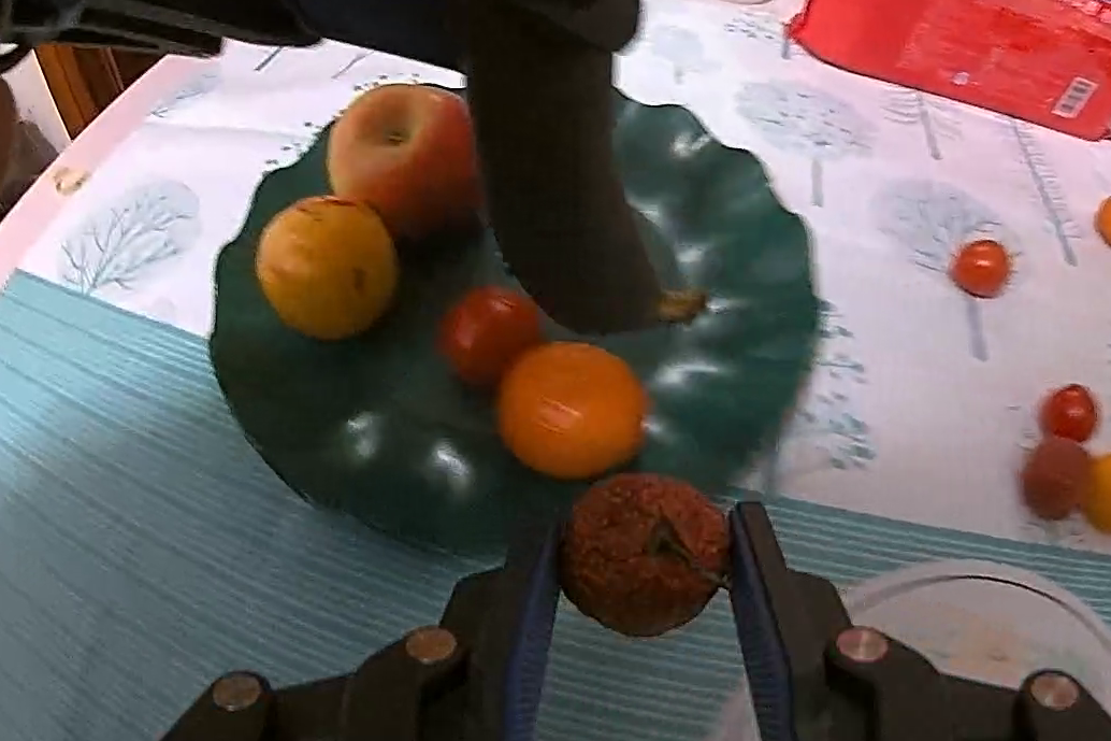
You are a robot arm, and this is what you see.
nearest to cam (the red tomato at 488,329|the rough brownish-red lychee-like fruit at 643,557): the rough brownish-red lychee-like fruit
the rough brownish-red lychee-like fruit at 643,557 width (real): 3 centimeters
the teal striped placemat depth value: 17 centimeters
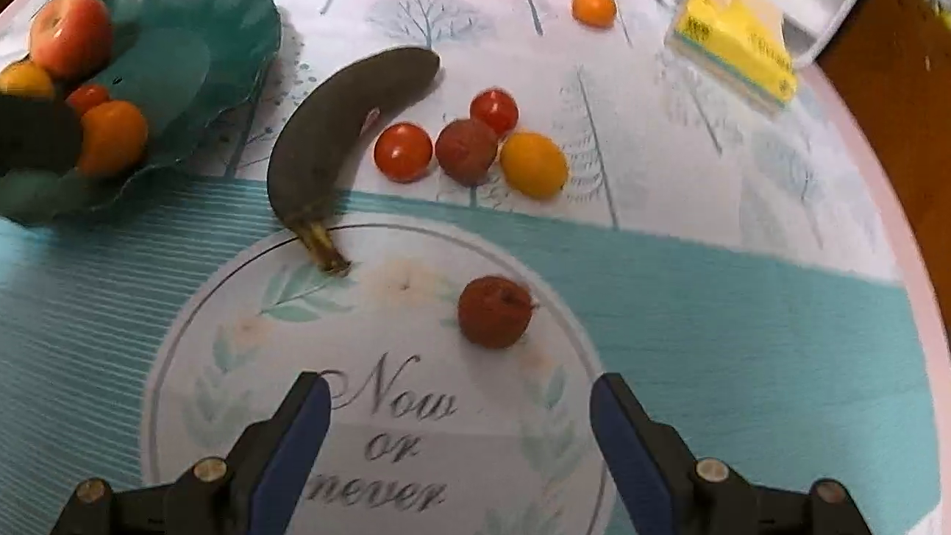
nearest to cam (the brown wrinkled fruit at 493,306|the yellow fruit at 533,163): the brown wrinkled fruit
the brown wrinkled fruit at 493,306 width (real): 3 centimeters
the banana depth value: 19 centimeters
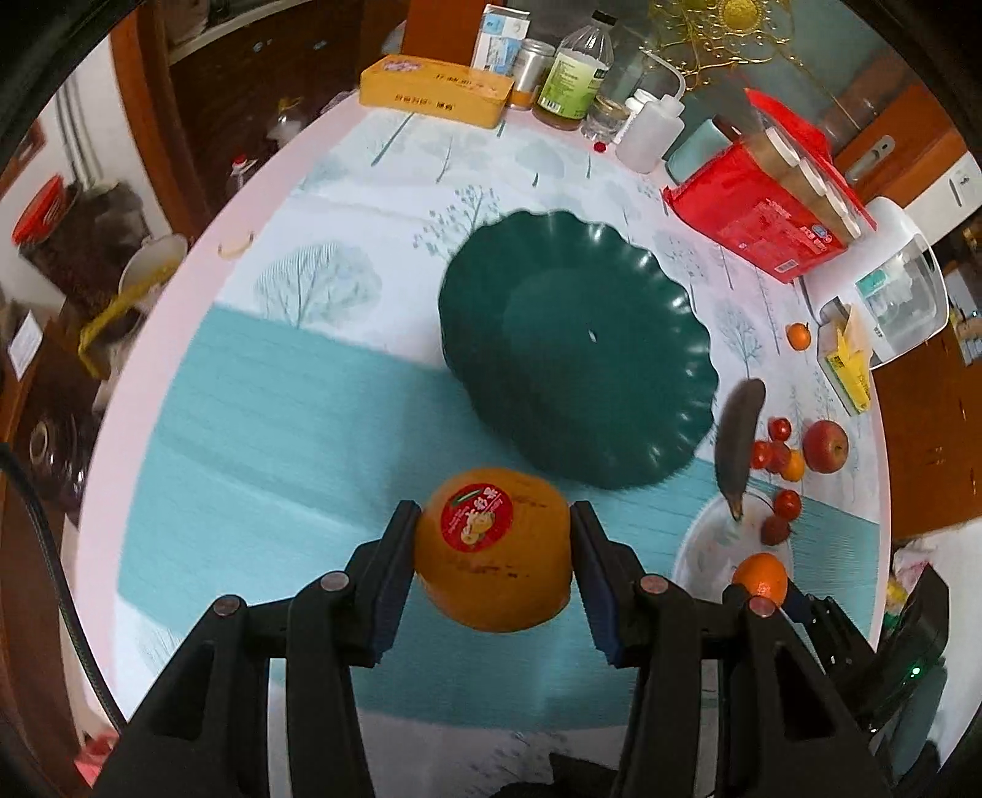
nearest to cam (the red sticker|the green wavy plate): the red sticker
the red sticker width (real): 2 centimeters
